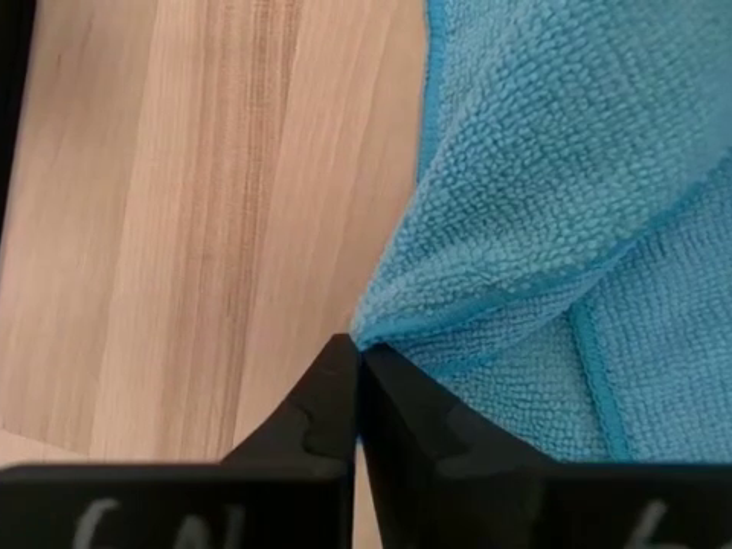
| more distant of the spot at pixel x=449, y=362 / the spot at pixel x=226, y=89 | spot at pixel x=226, y=89 |
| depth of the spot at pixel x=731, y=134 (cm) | 10.6 |
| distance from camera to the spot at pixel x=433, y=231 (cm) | 10.5 |
